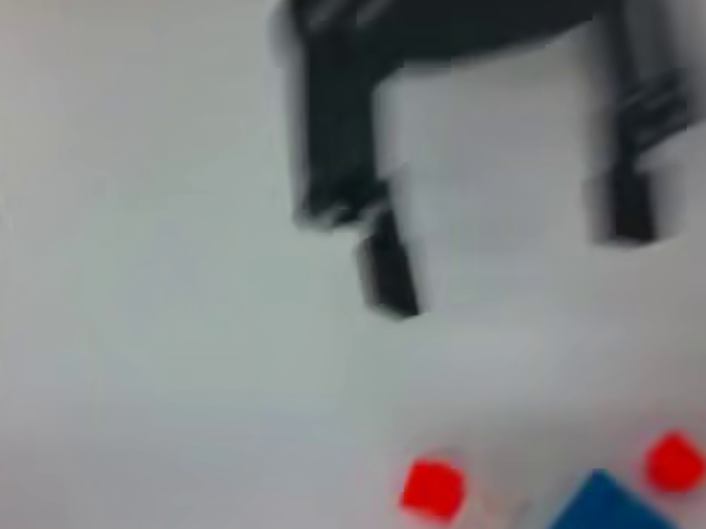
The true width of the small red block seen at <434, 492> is two centimetres.
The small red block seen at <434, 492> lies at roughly twenty-eight centimetres from the camera.
